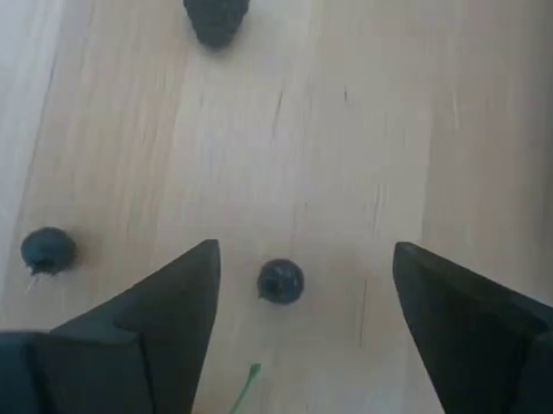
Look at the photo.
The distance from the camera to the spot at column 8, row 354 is 0.036 meters.
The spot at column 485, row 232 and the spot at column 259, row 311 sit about 0.087 meters from each other.
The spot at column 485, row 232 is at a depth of 0.138 meters.
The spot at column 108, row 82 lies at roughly 0.133 meters from the camera.
